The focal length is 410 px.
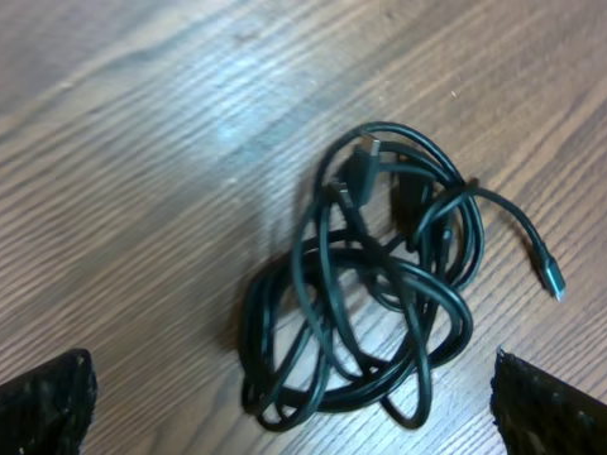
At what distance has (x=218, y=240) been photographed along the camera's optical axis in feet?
0.688

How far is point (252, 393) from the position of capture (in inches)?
7.52

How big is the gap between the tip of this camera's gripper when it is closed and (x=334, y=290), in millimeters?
69

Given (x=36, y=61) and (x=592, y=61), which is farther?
(x=592, y=61)

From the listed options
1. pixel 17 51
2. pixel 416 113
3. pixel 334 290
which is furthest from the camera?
pixel 416 113

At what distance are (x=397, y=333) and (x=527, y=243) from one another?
9.6 centimetres

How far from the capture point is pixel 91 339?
0.203 m

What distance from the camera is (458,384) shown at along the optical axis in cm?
24.5

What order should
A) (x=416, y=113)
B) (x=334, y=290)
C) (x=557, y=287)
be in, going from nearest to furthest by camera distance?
(x=334, y=290) → (x=416, y=113) → (x=557, y=287)

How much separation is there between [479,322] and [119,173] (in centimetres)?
21.5

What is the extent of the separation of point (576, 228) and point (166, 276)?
9.46 inches

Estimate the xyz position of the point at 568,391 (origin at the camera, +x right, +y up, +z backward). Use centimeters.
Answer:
(4.8, -3.0, -7.4)

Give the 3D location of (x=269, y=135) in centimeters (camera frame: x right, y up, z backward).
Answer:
(-1.7, 4.7, -20.9)

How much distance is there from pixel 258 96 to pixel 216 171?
43 mm

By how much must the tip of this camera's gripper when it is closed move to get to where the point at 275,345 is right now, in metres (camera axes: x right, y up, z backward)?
(-0.014, -0.030, -0.127)

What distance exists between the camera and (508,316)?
0.247 metres

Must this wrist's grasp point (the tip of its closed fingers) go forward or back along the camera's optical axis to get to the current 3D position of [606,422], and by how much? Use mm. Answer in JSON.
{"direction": "back", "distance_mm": 31}

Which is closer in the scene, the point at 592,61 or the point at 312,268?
the point at 312,268

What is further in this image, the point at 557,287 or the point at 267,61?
the point at 557,287

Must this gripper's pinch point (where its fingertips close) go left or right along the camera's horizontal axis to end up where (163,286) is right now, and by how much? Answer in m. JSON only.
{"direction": "left", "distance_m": 0.069}

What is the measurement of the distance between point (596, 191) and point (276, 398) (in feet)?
0.739

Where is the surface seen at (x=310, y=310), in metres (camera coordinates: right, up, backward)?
(0.003, -0.031, -0.155)

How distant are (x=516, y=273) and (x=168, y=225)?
20.0 centimetres

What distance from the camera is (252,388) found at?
0.194 m

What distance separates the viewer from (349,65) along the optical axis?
21.4 centimetres

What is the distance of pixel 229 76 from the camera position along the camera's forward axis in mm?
203

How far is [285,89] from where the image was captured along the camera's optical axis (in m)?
0.209
